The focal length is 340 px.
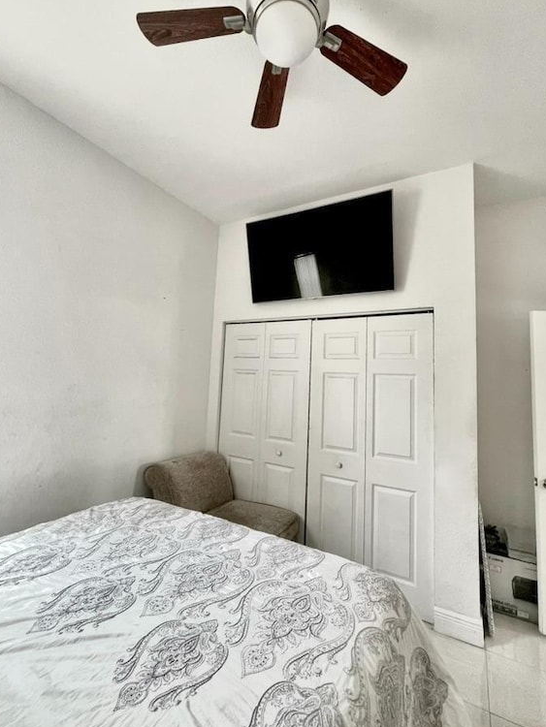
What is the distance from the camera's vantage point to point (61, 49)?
1467 millimetres

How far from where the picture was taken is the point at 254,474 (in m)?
2.81

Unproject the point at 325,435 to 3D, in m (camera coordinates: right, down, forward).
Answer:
(0.38, 0.52, 2.54)

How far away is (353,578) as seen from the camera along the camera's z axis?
1271 mm

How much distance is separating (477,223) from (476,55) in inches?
59.3

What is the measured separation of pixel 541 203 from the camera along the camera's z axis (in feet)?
8.14

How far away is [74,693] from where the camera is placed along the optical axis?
31.2 inches

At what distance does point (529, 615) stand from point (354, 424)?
5.00ft

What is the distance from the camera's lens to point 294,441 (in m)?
2.66

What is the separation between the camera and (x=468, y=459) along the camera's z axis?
2.04m

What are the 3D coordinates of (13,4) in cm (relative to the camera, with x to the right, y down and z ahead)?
(-104, -144, 129)

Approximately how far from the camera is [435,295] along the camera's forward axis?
7.17ft

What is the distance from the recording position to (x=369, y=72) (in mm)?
1250

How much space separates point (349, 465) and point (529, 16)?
2.40m

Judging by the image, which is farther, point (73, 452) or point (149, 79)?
point (73, 452)

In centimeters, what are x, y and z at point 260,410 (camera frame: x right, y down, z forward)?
(-11, 38, 283)

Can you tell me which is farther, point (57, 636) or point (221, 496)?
point (221, 496)

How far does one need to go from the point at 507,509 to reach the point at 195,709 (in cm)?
254

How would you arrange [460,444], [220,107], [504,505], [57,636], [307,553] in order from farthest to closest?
[504,505], [460,444], [220,107], [307,553], [57,636]

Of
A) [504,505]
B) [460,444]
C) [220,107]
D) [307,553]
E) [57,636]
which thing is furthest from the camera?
[504,505]

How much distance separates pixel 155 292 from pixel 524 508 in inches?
120

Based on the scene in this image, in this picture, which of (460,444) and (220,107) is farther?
(460,444)

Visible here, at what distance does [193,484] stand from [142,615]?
1.43 meters
